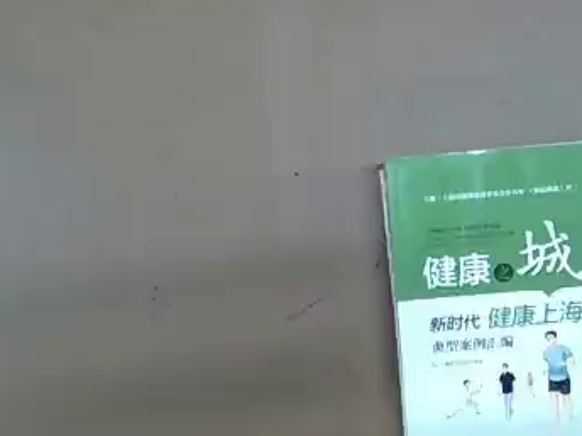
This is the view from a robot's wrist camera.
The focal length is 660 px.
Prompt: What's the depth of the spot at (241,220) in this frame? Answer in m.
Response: The camera is 0.57 m from the spot at (241,220).

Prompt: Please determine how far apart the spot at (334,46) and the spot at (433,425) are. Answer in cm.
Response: Just about 32 cm.

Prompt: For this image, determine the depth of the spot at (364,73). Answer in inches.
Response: 22 in.

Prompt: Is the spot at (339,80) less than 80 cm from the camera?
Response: yes

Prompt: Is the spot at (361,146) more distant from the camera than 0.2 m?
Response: yes

